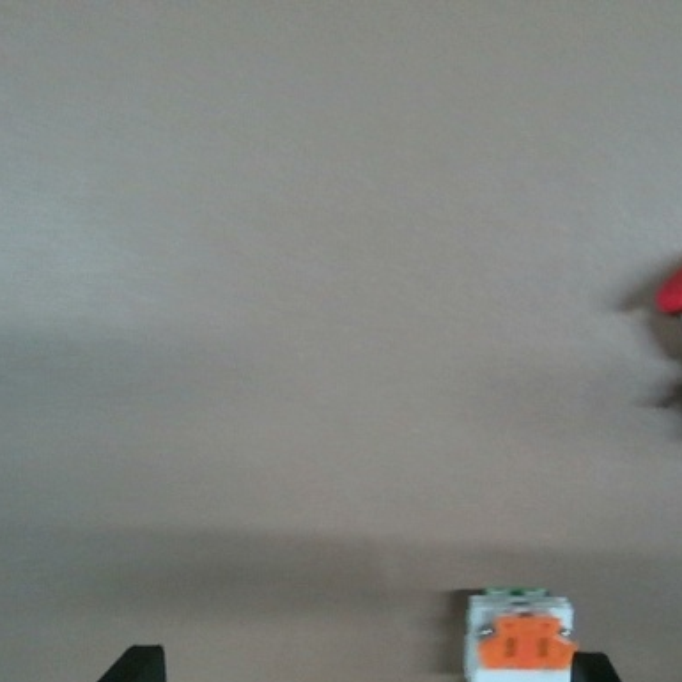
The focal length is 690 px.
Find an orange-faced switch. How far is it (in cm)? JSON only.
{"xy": [527, 642], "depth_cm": 24.4}
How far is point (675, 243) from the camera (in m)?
0.251
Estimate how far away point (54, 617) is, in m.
0.268
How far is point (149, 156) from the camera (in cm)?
24.2
